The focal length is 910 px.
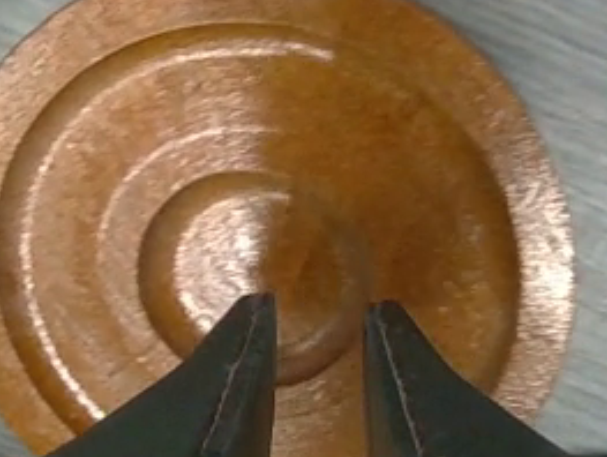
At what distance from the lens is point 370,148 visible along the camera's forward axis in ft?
0.48

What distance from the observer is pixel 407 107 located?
14.2cm

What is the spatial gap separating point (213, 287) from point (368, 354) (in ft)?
0.12

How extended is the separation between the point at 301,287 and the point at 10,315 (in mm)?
52

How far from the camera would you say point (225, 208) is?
15.5 centimetres

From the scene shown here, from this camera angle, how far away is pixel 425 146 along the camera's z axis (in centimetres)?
14.4

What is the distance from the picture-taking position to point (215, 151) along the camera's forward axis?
0.15 metres

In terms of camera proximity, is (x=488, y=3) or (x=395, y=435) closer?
(x=395, y=435)

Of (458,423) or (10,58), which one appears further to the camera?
(10,58)

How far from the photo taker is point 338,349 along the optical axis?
0.527ft

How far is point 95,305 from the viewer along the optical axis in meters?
0.16

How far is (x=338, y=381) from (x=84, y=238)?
5.1cm

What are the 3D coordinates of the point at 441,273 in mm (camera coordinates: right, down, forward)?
(23, 7, 151)

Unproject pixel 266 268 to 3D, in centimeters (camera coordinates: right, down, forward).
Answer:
(-0.6, 0.7, 15.9)

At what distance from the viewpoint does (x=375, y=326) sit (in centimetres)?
12.7

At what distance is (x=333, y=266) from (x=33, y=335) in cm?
5.6

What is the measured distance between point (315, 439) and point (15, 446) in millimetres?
64

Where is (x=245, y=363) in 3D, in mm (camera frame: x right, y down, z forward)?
(-7, 17, 113)

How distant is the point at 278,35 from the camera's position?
5.56 inches

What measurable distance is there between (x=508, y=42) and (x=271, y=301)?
0.06 m
